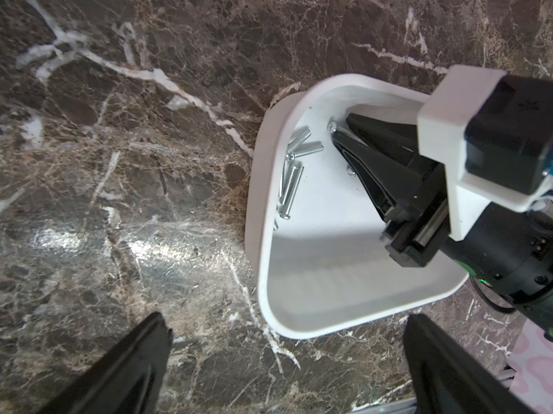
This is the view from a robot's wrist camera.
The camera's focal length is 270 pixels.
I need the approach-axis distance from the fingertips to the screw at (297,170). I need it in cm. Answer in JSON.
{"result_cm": 13}

